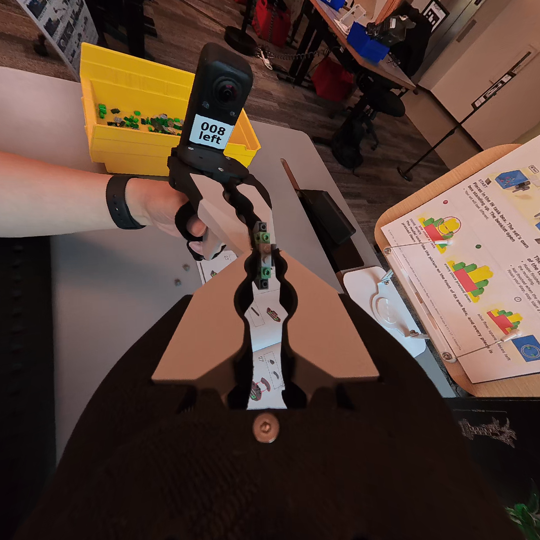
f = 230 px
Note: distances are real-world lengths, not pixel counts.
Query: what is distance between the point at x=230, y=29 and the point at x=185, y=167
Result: approximately 339.4 centimetres
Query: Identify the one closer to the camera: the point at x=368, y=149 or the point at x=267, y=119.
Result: the point at x=267, y=119
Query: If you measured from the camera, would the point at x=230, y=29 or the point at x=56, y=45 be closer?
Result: the point at x=56, y=45
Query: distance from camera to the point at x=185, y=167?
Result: approximately 20.0 centimetres
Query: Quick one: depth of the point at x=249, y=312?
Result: approximately 39.5 centimetres
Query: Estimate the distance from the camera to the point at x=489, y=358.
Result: approximately 32.9 centimetres
